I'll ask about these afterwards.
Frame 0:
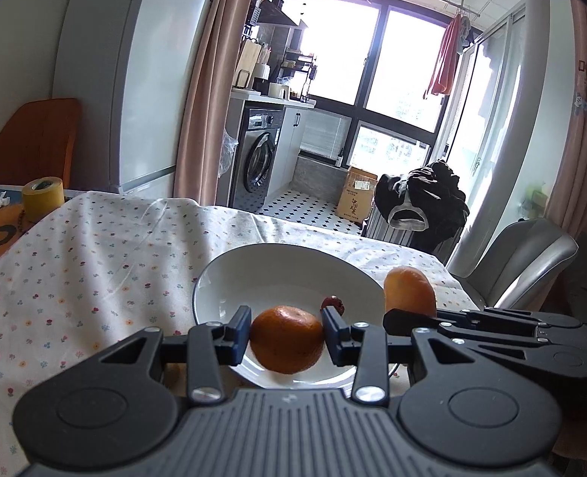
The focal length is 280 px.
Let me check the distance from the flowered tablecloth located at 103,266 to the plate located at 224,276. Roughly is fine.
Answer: 15 cm.
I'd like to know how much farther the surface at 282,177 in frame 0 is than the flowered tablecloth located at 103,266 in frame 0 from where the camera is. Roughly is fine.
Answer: 223 cm.
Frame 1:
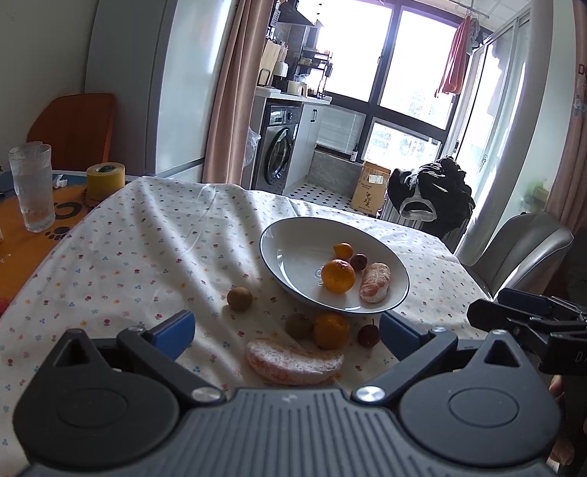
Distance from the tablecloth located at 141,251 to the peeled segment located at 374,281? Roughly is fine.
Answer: 31 cm.
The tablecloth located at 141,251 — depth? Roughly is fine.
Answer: 33 cm.
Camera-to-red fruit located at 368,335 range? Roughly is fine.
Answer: 28 cm.
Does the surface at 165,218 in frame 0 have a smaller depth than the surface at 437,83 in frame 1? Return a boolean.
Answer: True
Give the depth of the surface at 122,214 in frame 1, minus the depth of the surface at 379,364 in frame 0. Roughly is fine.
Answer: 32 cm.
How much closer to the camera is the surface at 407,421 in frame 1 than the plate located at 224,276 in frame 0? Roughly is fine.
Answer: 23 cm.
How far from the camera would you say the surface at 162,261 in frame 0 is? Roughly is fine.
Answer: 31 cm.
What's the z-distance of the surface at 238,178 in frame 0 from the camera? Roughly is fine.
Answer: 167 cm.
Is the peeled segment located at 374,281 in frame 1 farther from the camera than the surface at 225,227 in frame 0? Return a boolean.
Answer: False
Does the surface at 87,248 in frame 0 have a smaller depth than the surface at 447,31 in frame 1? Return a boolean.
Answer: True
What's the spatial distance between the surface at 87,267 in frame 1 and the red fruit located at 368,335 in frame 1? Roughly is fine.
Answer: 34 cm.
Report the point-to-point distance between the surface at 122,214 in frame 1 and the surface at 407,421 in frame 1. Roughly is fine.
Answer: 46 cm.
